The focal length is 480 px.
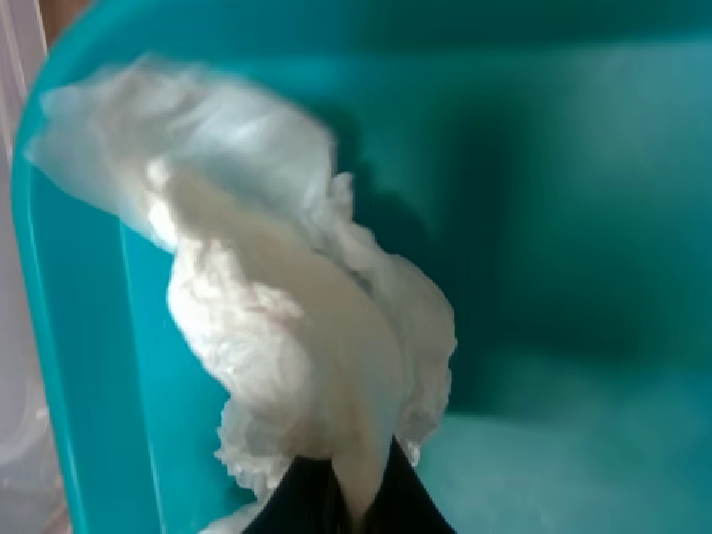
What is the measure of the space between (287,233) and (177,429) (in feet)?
0.217

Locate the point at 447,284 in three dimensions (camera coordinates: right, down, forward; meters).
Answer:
(0.018, 0.003, 0.096)

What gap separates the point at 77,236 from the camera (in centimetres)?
10.8

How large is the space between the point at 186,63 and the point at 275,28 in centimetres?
2.1

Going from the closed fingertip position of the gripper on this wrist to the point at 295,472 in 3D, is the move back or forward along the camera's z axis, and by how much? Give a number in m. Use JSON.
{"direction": "back", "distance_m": 0.027}

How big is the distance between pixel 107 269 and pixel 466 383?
0.087m

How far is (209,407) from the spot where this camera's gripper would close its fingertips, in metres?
0.044

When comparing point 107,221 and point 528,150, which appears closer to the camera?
point 528,150

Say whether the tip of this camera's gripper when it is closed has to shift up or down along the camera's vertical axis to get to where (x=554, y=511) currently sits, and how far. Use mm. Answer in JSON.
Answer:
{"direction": "down", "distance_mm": 19}

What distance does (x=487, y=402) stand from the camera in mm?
102

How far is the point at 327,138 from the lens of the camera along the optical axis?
0.094 metres

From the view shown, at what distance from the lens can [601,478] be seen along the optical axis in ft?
0.327

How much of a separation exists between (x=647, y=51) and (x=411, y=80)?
0.040 m

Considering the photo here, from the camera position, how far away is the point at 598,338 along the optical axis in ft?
0.305

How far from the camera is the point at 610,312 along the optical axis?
0.091 meters

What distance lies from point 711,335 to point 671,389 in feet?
0.041

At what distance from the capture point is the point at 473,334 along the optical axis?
0.321ft

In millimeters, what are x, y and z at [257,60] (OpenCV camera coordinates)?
(-19, -41, 94)

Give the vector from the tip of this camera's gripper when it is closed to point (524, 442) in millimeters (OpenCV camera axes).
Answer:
(37, 3, 7)

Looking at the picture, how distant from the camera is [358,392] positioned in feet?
0.268

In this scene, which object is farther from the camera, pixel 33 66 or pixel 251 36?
pixel 33 66

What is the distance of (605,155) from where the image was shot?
86mm

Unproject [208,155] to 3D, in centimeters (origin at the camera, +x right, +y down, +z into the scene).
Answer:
(-3.0, -2.2, 9.6)

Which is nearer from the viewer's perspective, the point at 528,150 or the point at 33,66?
the point at 528,150

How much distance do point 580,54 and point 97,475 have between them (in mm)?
147
